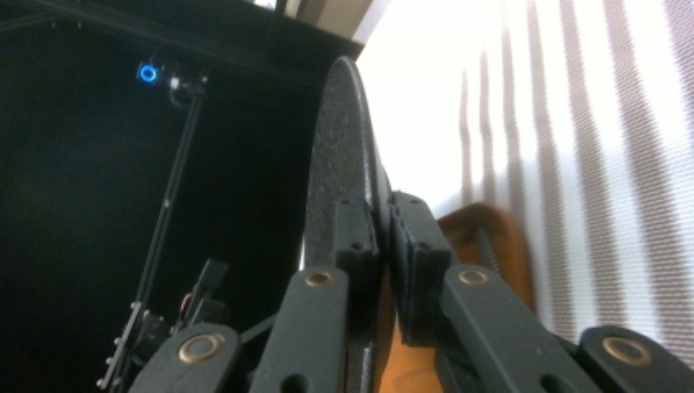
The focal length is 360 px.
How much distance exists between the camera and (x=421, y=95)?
359 millimetres

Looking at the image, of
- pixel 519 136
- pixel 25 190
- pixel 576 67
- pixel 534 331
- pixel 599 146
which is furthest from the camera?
pixel 25 190

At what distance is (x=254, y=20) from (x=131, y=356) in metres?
1.253

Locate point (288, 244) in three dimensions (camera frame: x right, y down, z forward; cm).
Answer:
(-24.0, 20.2, 148.7)

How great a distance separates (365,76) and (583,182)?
0.438m

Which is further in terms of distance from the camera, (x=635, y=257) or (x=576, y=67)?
(x=576, y=67)

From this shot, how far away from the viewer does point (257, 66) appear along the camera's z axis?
1395mm

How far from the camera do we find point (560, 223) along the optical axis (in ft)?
0.571

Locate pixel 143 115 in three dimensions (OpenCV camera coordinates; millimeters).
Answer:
(-771, -307, 1343)

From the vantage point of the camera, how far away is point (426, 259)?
7.6 centimetres

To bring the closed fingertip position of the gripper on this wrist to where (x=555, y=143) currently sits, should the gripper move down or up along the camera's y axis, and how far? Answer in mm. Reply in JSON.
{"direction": "up", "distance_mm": 35}

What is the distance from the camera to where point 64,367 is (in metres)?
1.288

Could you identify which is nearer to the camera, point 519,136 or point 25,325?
point 519,136

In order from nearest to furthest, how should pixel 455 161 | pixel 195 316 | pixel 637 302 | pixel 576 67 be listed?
pixel 637 302, pixel 576 67, pixel 455 161, pixel 195 316

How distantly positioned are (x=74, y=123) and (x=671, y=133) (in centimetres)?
161.7

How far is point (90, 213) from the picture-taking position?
1297 millimetres

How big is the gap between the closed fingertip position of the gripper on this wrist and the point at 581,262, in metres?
0.110

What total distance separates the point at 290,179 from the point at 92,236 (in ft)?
2.483

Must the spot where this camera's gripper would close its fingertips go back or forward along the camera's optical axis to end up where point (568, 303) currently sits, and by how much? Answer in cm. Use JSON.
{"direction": "forward", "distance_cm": 4.9}

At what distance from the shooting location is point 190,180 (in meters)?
1.384

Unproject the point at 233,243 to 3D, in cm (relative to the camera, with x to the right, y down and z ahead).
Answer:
(-45.3, 18.8, 142.5)

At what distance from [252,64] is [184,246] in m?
0.758

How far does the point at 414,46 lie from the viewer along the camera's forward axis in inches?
15.75

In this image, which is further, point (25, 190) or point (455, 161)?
point (25, 190)

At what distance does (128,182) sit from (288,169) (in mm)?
603

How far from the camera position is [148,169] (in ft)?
4.435

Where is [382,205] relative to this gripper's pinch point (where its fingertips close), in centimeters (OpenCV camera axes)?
(0.3, -0.4, 0.6)
